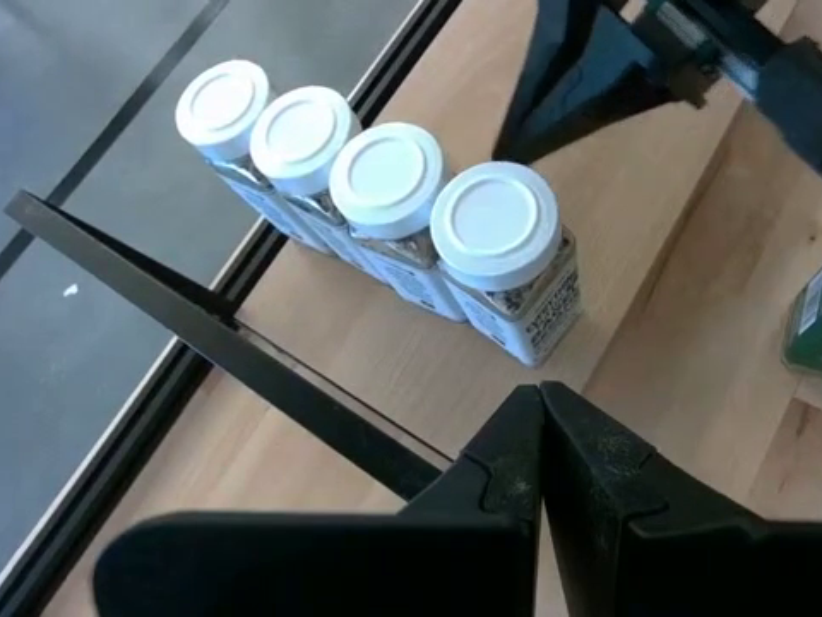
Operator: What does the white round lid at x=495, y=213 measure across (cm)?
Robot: Close to 4.3 cm.
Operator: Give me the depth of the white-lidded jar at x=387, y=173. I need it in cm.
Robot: Estimated at 20.2 cm.
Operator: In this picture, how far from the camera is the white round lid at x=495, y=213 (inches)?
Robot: Looks like 7.4 in.
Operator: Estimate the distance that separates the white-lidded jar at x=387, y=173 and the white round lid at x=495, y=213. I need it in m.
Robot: About 0.045 m apart.
